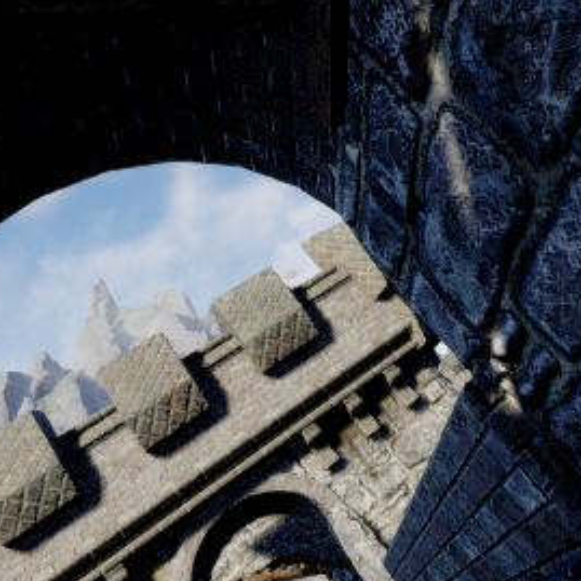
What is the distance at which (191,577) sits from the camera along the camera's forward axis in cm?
1293

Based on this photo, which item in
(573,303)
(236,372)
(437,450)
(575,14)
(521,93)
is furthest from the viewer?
(236,372)

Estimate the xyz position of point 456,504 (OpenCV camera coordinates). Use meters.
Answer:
(1.23, 1.54, 5.01)

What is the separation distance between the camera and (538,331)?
3.03 metres

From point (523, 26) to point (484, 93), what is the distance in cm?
33

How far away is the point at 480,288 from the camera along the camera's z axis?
3290 millimetres

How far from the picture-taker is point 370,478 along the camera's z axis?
13.4 metres

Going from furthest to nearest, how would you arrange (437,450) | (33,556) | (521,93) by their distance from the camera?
(33,556), (437,450), (521,93)

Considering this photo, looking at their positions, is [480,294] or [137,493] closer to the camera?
[480,294]

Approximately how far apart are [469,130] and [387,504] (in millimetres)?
11589

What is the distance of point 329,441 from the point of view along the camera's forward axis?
13834 mm

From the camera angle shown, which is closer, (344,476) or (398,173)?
(398,173)

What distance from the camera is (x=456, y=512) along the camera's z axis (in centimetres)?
513

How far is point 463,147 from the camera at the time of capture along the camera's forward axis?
275cm

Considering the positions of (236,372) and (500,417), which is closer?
(500,417)

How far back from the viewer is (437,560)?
660 centimetres

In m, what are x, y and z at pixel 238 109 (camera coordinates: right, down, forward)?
(-0.29, -1.11, 4.20)

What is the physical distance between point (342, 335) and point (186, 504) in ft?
13.9

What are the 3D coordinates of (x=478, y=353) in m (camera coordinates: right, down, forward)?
(1.05, 0.34, 3.72)

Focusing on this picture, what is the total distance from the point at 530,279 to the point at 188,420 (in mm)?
11214

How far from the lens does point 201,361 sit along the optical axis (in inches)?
562

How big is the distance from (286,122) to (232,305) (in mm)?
10292

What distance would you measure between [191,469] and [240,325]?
9.17 feet
